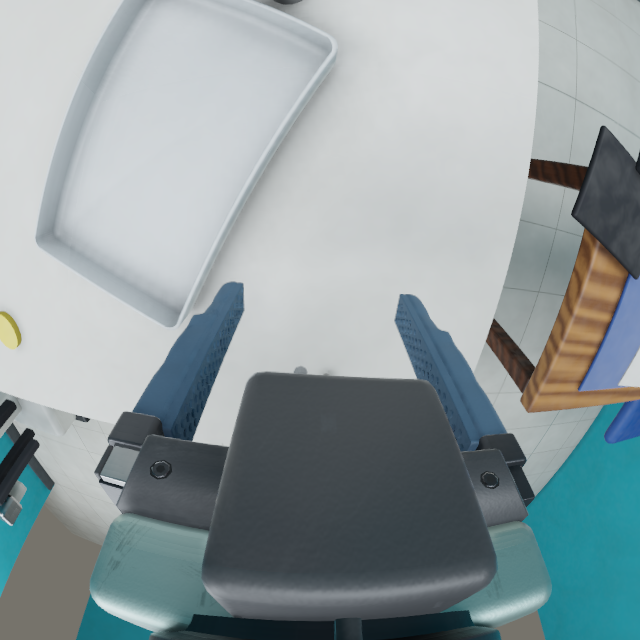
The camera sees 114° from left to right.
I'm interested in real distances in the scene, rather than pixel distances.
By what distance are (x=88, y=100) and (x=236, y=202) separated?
0.483 ft

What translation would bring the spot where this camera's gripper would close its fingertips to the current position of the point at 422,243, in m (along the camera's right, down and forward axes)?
(0.072, -0.044, 0.047)

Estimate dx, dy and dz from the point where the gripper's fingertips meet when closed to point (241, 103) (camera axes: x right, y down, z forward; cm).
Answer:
(-5.0, -12.7, 0.0)

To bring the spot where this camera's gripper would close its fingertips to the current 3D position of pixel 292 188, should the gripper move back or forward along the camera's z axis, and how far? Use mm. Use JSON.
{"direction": "forward", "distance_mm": 30}

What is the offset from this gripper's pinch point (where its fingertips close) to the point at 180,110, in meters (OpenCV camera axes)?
(-0.093, -0.129, -0.001)

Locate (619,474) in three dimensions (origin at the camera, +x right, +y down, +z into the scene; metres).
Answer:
(2.028, 1.046, 1.327)

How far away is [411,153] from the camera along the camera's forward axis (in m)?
0.186

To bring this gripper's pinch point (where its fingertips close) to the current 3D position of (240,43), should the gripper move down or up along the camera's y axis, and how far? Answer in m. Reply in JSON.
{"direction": "up", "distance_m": 0.166}

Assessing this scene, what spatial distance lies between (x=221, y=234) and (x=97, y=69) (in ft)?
0.519

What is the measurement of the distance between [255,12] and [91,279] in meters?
0.215

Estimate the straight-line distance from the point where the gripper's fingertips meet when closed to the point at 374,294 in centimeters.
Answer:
7.8

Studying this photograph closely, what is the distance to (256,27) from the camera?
142 millimetres

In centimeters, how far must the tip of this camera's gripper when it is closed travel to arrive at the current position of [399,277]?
8.5

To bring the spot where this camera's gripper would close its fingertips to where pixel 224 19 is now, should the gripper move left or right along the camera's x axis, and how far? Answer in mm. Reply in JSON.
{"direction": "left", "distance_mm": 62}

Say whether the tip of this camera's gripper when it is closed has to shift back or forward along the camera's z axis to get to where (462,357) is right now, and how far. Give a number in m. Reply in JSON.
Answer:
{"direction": "back", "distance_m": 0.053}

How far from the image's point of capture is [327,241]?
8.51 inches

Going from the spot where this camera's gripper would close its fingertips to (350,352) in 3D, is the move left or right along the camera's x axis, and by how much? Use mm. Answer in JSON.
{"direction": "right", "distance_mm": 24}

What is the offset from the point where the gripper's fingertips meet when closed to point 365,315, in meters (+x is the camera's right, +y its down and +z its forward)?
(0.034, 0.006, 0.075)

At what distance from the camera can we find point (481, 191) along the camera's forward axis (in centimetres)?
19.5

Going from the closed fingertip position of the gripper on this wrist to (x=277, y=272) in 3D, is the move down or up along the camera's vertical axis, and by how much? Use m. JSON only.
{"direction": "up", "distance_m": 0.024}
